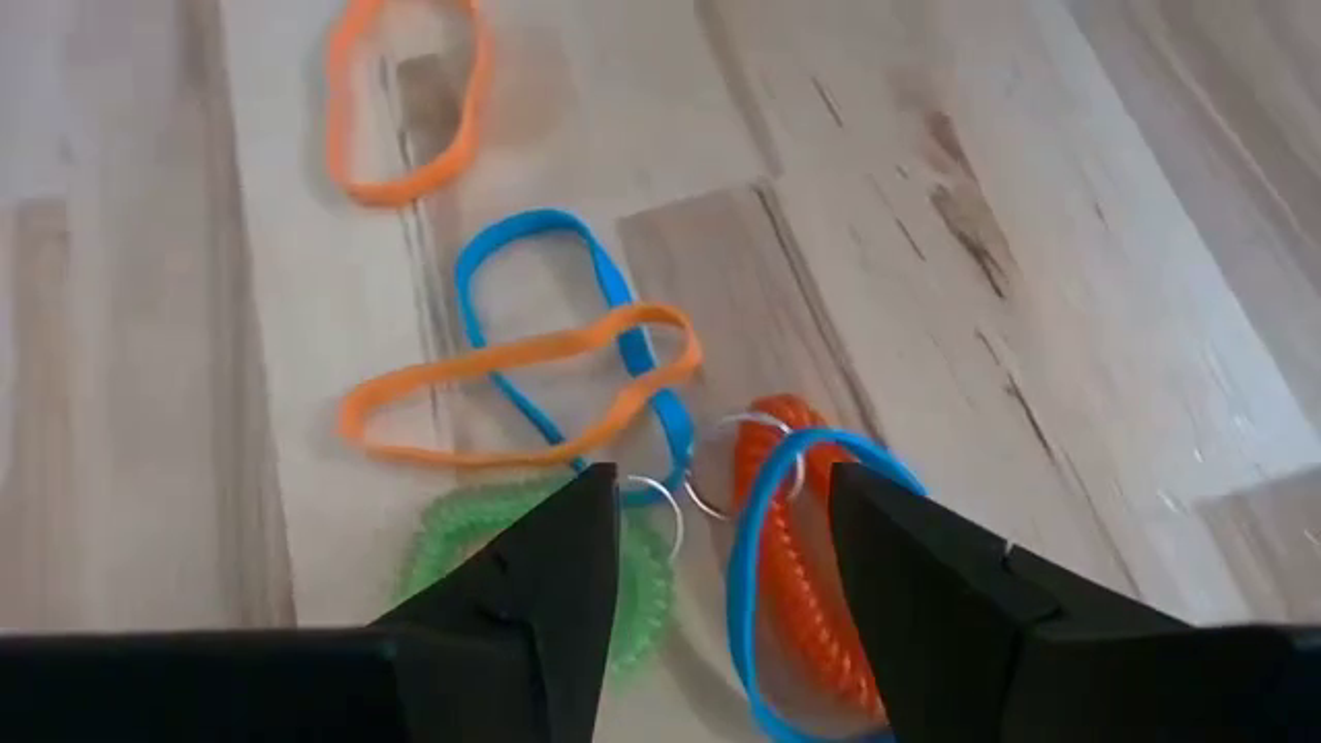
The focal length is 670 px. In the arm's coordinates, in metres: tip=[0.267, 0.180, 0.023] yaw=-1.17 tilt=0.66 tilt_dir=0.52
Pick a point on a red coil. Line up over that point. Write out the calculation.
Red coil: pixel (810, 611)
Spot straight below the gripper: (740, 496)
Gap right in the image ≈ 0.013 m
Gap up in the image ≈ -0.022 m
Image right, in the arm's axes = (cos(yaw), sin(yaw)) = (cos(-1.17), sin(-1.17)) = (0.390, -0.921)
Image up, in the arm's axes = (-sin(yaw), cos(yaw)) = (0.921, 0.390)
Move = gap right × image right + gap up × image up = 0.013 × (0.390, -0.921) + (-0.022) × (0.921, 0.390) = (-0.015, -0.021) m
New position = tip + move = (0.267, 0.180) + (-0.015, -0.021) = (0.252, 0.159) m
Distance to move = √((-0.015)² + (-0.021)²) = 0.026 m
Already lined up (within 0.02 m)? 0.026 ≥ 0.02, so no
